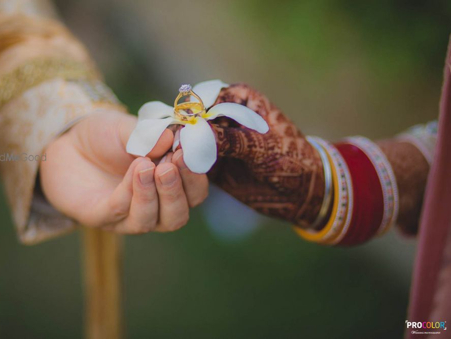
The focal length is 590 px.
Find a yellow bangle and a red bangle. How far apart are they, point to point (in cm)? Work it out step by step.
Yellow bangle: pixel (338, 199), depth: about 39.4 cm
Red bangle: pixel (362, 196), depth: about 39.7 cm
Difference across the image: about 1.7 cm
Depth difference = 39.7 - 39.4 = 0.3 cm
Straight-line distance = sqrt(difference across the image^2 + depth difference^2) = sqrt(1.7^2 + 0.3^2) = 1.7 cm
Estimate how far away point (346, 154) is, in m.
0.413
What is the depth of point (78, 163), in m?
0.409
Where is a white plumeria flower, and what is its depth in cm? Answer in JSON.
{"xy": [193, 125], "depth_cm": 33.3}
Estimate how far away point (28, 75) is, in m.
0.459
